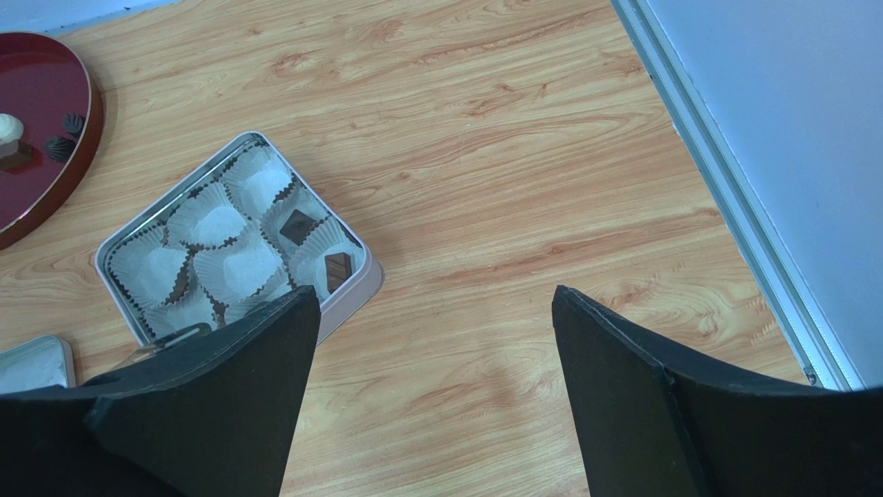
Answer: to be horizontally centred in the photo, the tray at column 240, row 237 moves right.
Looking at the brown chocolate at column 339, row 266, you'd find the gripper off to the right in this shot.
